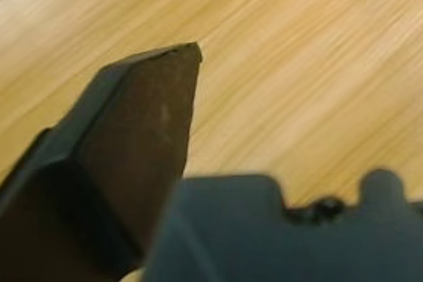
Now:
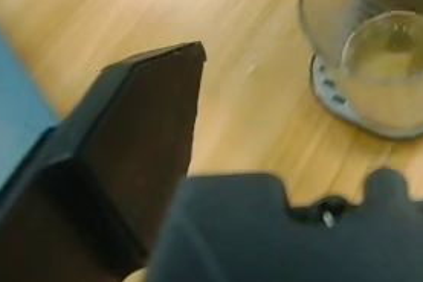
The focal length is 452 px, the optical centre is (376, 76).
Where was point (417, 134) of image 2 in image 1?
out of view
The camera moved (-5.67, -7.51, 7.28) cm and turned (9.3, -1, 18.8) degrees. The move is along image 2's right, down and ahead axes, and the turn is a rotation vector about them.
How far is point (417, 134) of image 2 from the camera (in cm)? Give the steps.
Same point in image 1: out of view, so can't triangulate
Depth by eye ≈ 25.2 cm
